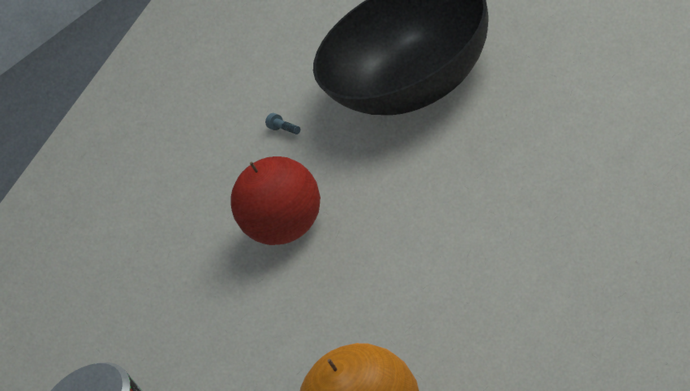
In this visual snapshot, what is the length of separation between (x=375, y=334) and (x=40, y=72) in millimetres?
2422

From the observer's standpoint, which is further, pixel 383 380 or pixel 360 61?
pixel 360 61

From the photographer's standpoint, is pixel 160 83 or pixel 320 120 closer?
pixel 320 120

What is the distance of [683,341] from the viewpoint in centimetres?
85.2

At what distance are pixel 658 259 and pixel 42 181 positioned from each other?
690 millimetres

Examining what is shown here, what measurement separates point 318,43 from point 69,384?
1.477 feet

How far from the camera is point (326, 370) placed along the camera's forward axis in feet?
2.833

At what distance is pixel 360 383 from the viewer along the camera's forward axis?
0.847 metres

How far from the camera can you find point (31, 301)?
3.956 feet

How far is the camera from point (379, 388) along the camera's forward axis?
847 mm

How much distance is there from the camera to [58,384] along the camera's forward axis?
3.419 feet

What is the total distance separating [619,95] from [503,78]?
0.392 feet

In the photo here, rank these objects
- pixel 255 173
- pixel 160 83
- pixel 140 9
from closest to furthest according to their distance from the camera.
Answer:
pixel 255 173, pixel 160 83, pixel 140 9

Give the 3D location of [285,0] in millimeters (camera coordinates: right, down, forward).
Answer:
(-64, -208, 1406)

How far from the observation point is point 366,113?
114.9 centimetres

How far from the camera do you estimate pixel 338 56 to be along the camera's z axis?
1.212 metres

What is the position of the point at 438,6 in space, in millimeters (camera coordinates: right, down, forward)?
(86, -174, 1211)

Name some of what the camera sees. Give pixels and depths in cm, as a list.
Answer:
- bowl (400, 53): 122.4 cm
